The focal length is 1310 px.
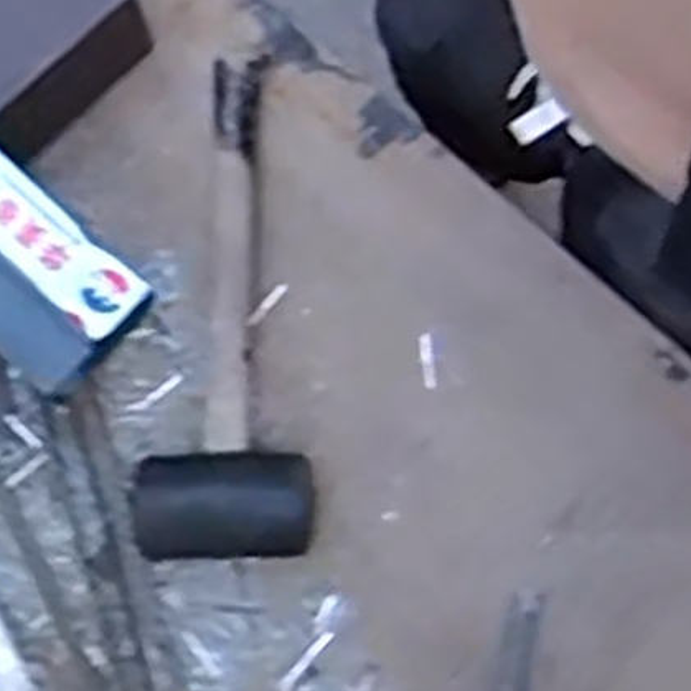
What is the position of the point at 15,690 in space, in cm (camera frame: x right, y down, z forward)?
(-18.5, 19.3, 74.0)

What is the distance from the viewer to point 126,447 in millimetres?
778

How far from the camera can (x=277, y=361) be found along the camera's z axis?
0.787m

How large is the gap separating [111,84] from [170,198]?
0.085 meters

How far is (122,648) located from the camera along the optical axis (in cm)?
74.8

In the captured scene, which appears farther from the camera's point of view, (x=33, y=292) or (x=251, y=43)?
(x=251, y=43)

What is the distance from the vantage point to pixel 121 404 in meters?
0.786

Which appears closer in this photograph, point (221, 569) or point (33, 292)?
point (33, 292)

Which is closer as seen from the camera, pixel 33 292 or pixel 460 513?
pixel 33 292

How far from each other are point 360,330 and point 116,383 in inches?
5.93

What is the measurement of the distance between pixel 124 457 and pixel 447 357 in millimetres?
200

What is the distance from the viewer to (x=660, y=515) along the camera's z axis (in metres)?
0.761

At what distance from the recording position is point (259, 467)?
71.9 centimetres

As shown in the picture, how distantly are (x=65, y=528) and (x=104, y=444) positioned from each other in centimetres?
5.4

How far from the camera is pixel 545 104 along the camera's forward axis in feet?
2.326

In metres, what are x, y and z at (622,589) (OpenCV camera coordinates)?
(0.156, 0.137, 0.754)

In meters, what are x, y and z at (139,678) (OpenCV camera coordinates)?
(-0.116, 0.187, 0.747)

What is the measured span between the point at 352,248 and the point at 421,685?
257 mm

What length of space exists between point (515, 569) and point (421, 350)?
0.450 feet

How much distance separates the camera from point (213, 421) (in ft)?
2.427

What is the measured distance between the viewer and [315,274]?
795 mm
